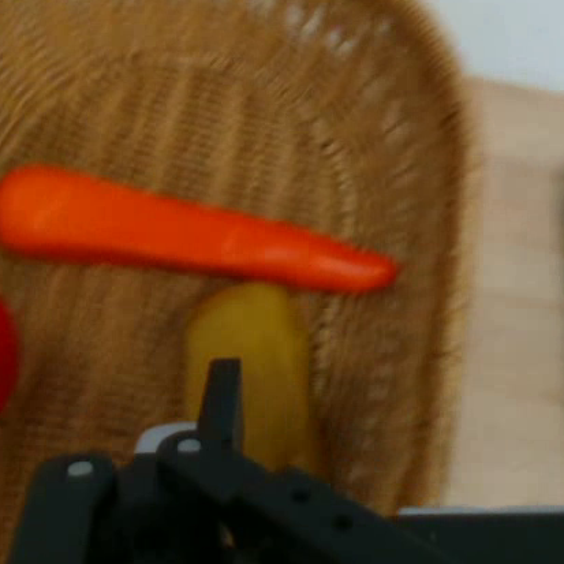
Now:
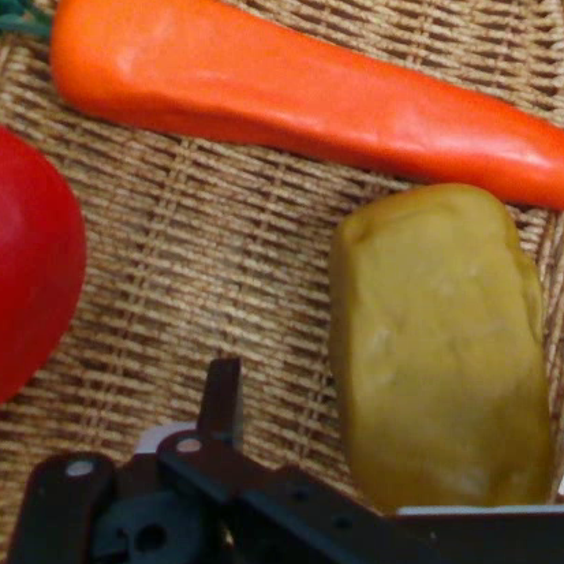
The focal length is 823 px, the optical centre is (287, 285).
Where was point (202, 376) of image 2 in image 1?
[107, 423]
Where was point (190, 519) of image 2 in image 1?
moved
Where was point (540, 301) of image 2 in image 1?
[305, 351]
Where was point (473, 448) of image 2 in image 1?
[263, 446]
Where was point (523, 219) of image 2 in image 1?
[323, 302]
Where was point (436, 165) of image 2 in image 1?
[256, 271]
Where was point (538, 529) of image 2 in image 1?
on the gripper
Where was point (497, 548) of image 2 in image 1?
on the gripper
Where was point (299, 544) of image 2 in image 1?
on the gripper
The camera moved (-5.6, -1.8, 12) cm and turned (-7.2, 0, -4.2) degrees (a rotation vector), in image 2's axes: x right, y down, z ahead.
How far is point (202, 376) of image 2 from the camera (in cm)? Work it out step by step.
In image 1: (107, 423)
Lens distortion: small
With the camera's turn undone = (107, 423) rotated by (7.2, 0, 4.2) degrees = (103, 305)
Shift in x = 103 - 202 = -99 px
Pixels from centre = 103 - 287 = -184 px
Depth = (focal length * move right - pixels from centre * move ahead) / shift = (823 * (-5.6) - (-184) * 12) / (-99) = (-4608.8 - (-2208)) / (-99) = -2400.8 / (-99) = 24.3 cm
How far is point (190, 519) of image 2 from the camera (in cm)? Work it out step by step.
In image 1: it moved, so can't triangulate
Depth by eye: about 13.6 cm
